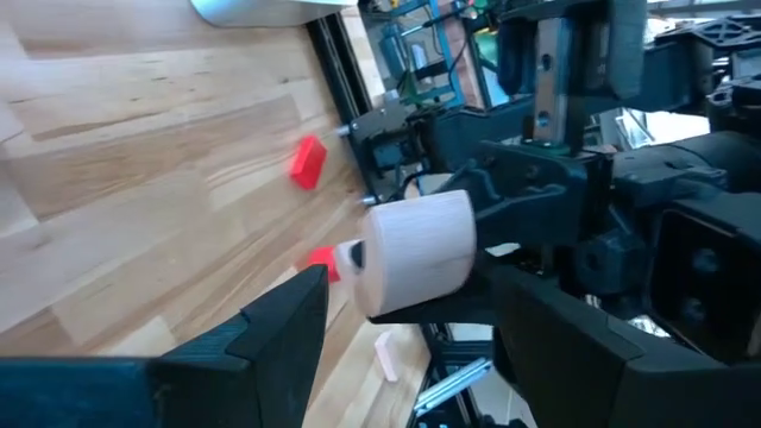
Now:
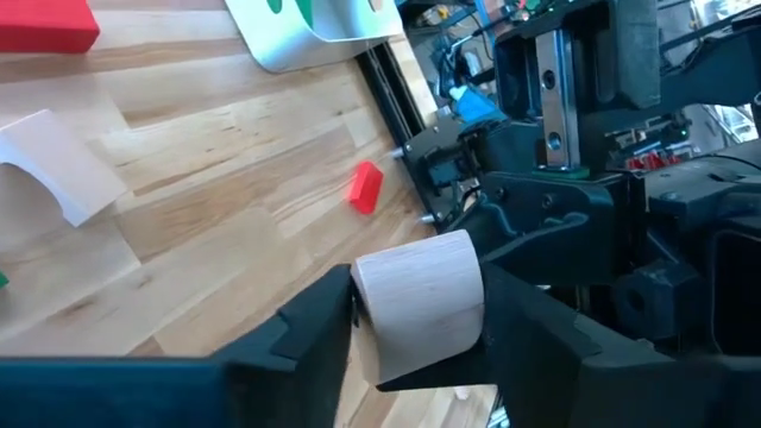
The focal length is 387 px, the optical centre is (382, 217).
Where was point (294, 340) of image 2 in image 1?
on the gripper
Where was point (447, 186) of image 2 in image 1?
[391, 169]
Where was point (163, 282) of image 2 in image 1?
[67, 245]
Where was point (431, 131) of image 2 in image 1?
[377, 112]
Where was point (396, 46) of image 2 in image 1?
[348, 21]
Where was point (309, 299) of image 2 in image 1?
on the gripper
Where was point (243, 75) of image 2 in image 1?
[178, 22]
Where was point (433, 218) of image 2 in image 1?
[374, 200]
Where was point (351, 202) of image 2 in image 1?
[292, 176]
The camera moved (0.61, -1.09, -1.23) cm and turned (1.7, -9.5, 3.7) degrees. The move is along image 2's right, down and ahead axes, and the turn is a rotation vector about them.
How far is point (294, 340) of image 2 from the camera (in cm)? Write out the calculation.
Same point in image 1: it moves with the camera, so can't triangulate
Estimated depth ≈ 6.4 cm
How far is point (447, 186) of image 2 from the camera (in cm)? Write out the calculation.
Same point in image 1: (391, 169)
Lens distortion: small
With the camera's turn undone = (391, 169) rotated by (-1.7, 9.5, -3.7) degrees = (453, 177)
Shift in y = 177 − 186 = -9 px, too small to triangulate
Estimated depth ≈ 56.3 cm
